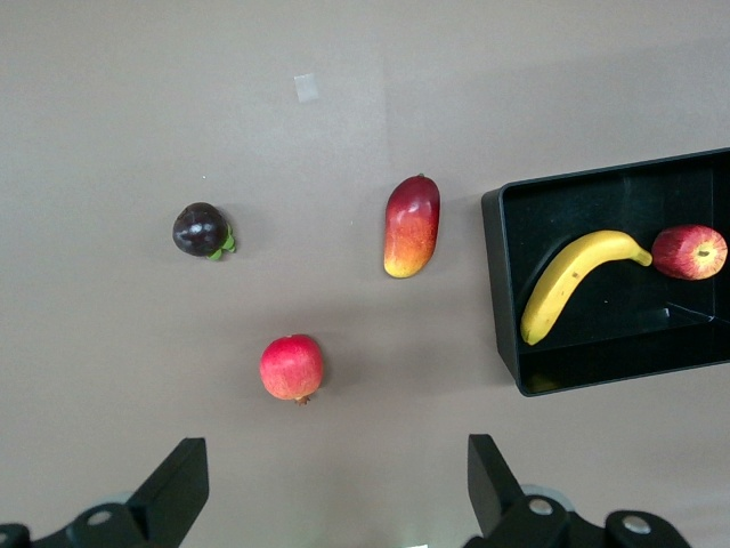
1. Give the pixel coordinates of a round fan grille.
Not in view.
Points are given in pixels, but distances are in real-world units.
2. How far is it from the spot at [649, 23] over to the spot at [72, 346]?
Roughly 0.822 m.
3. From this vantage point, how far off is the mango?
Roughly 0.503 m.
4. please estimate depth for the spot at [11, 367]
Roughly 0.571 m.
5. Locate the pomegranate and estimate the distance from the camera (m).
[291, 367], 0.522 m
